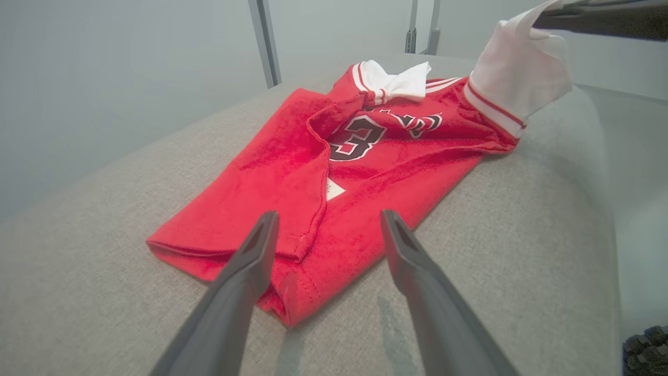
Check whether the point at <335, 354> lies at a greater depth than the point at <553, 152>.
Nope
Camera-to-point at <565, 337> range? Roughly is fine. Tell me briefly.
14 cm from the camera.
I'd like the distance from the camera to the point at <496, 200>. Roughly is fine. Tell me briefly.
Somewhere near 21 cm.
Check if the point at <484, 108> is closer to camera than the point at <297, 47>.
Yep
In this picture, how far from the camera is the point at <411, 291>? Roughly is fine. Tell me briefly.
That's 7 cm.
